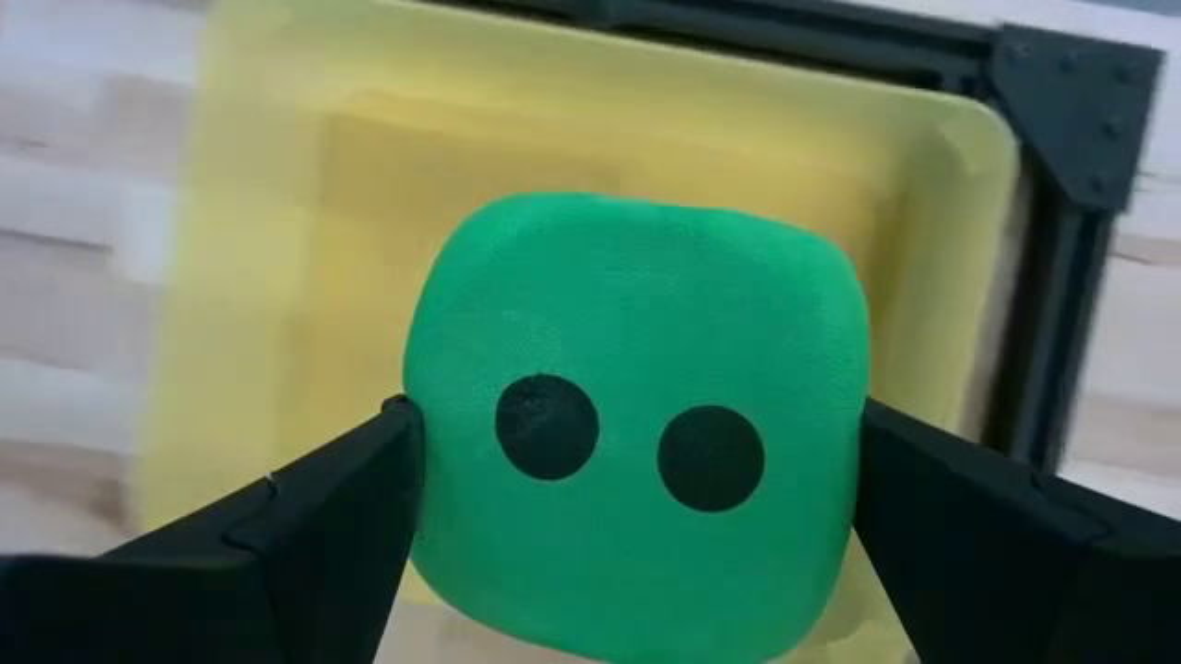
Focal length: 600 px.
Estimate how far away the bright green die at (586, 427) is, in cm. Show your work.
True size ~ 7.2 cm
Endpoints: (420, 408), (856, 458)
Apparent size = sqrt((856 - 420)**2 + (458 - 408)**2) = 439 px
Depth = focal length * true size / apparent size = 600 * 7.2 / 439 = 9.8 cm
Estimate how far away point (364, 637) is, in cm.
8.1
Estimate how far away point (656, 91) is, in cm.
23.7
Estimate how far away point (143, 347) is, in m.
0.260
